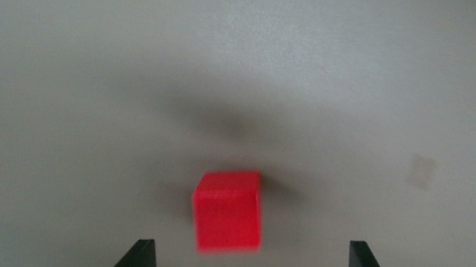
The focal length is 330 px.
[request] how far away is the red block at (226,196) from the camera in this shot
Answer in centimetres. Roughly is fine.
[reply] 24 centimetres.
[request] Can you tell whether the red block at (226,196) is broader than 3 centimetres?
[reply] Yes.
